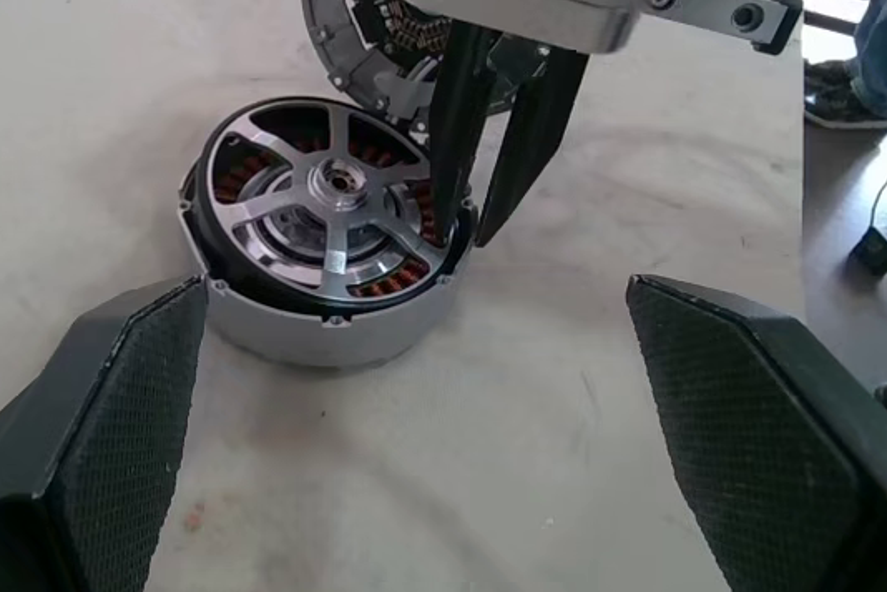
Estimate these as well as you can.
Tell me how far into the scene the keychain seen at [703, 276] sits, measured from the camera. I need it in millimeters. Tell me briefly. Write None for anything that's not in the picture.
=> None
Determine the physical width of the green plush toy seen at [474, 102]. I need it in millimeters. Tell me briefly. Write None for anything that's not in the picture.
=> None
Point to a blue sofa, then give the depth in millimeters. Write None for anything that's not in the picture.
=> None
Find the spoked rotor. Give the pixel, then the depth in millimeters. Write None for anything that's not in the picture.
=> [331, 187], 198 mm
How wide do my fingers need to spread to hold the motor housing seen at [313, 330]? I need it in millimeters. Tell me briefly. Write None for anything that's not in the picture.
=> To grasp the motor housing seen at [313, 330], the gripper must open about 85 mm.
